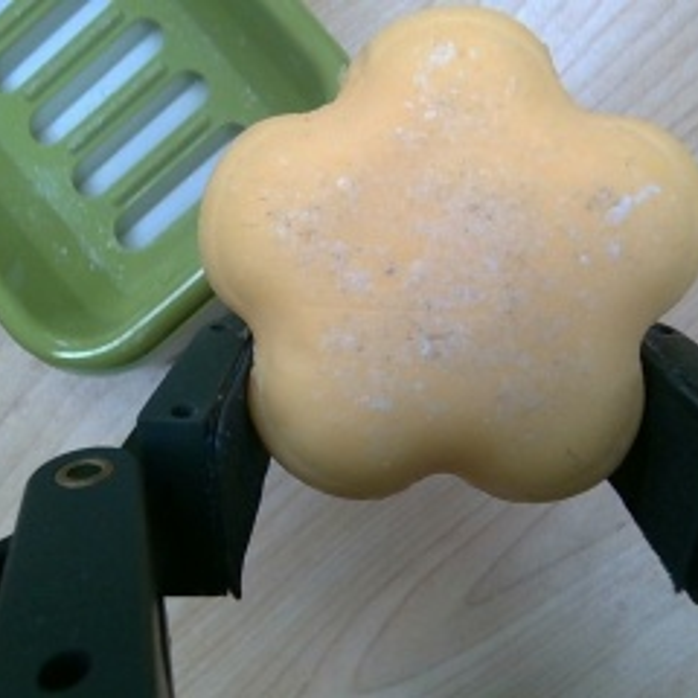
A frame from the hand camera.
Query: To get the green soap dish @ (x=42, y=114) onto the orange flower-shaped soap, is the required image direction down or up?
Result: down
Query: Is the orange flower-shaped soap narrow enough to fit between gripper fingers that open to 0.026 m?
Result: no
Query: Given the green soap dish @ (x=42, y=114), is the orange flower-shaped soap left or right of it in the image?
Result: right
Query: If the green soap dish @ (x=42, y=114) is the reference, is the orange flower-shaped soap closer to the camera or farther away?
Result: closer
